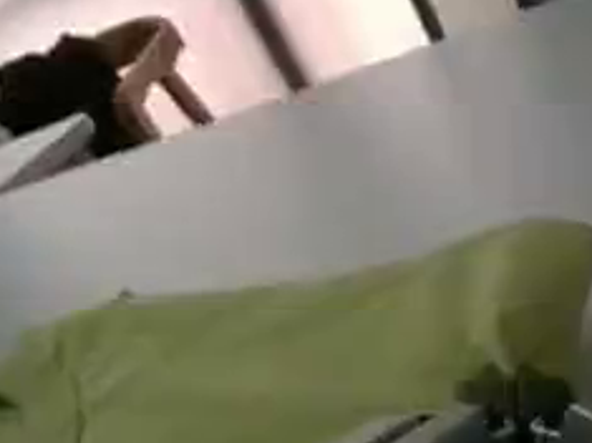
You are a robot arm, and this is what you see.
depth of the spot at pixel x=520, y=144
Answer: 40.3 centimeters.
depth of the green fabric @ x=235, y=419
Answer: 32.3 centimeters.
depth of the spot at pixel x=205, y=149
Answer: 68.9 centimeters.
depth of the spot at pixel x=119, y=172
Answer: 75.4 centimeters.
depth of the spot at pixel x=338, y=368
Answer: 31.0 centimeters.
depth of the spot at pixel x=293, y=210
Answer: 48.6 centimeters.
